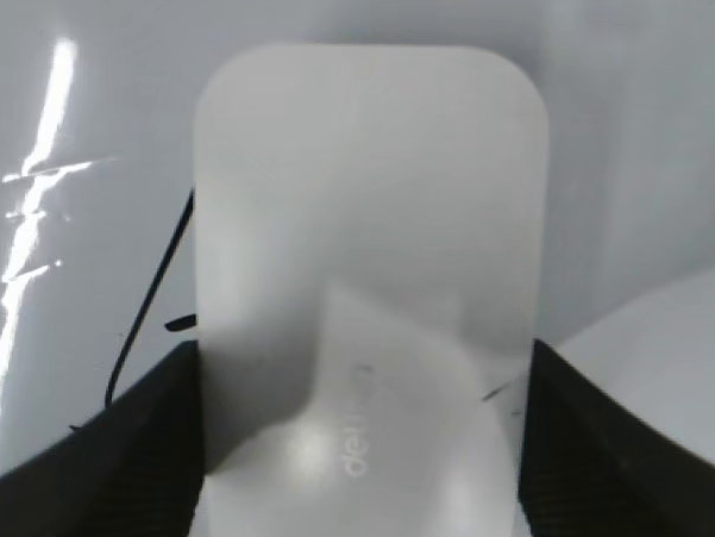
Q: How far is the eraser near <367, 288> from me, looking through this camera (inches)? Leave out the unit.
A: 3.9
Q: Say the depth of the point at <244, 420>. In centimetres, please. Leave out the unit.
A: 10.6
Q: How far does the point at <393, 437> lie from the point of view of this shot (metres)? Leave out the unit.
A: 0.106
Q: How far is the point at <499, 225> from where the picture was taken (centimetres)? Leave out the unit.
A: 9.8
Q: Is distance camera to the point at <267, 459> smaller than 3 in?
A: No
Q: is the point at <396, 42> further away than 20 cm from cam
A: No
